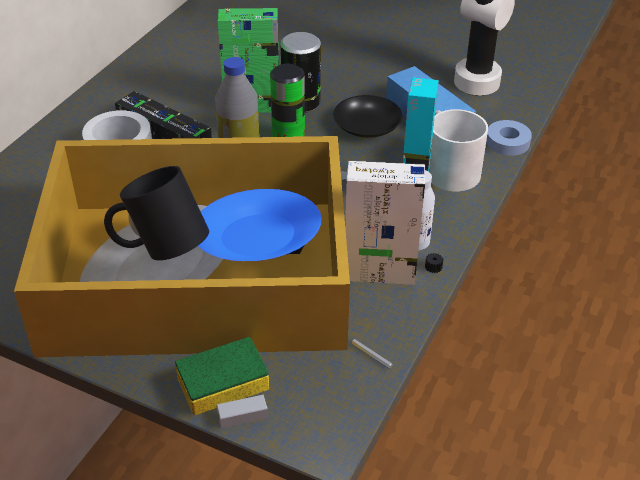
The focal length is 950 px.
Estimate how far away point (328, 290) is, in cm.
114.8
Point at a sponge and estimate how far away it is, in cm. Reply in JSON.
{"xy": [222, 375], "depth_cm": 114.7}
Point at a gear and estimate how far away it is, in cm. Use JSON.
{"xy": [434, 263], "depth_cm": 131.9}
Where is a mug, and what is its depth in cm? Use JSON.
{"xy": [457, 157], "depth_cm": 141.8}
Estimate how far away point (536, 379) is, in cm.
226.0
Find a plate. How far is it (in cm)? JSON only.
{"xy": [259, 224], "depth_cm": 128.2}
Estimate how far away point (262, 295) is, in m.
1.150
